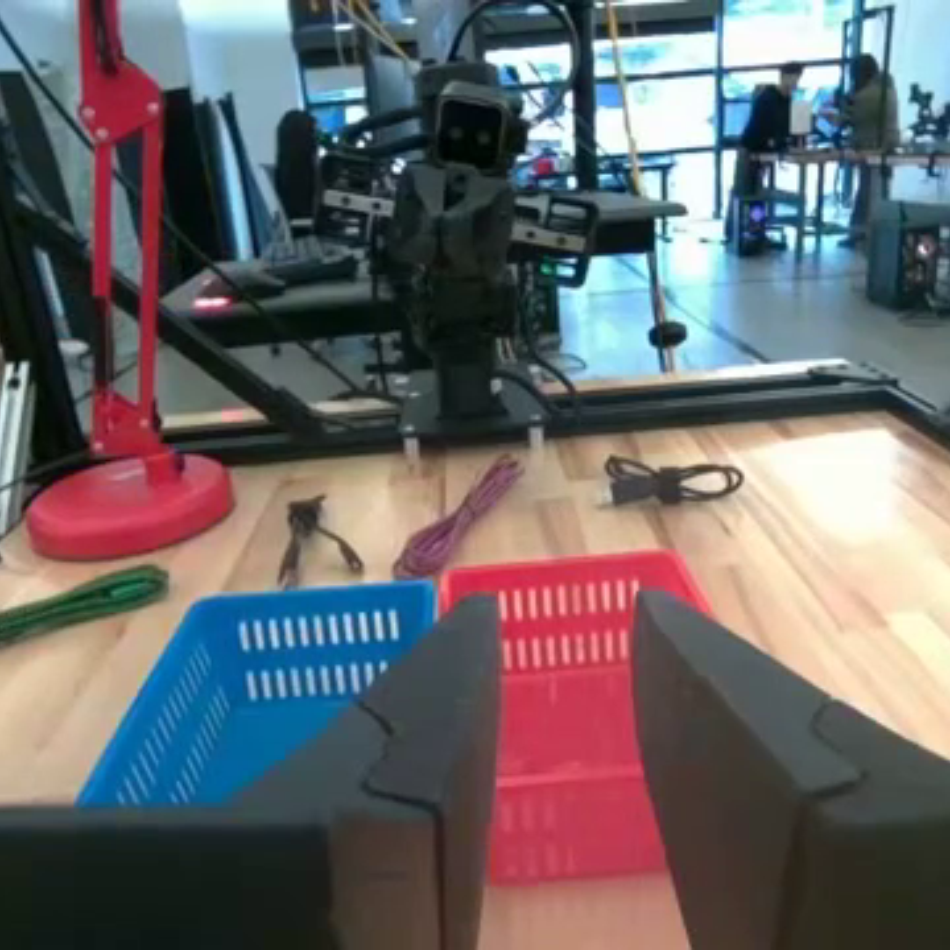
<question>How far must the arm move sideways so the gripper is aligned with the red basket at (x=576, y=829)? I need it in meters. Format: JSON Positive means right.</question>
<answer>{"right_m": 0.019}</answer>
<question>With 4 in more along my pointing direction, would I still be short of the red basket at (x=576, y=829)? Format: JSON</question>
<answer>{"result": true}</answer>
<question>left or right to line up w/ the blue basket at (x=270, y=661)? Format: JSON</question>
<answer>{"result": "left"}</answer>
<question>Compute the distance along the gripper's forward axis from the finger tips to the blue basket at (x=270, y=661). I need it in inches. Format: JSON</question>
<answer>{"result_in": 9.8}</answer>
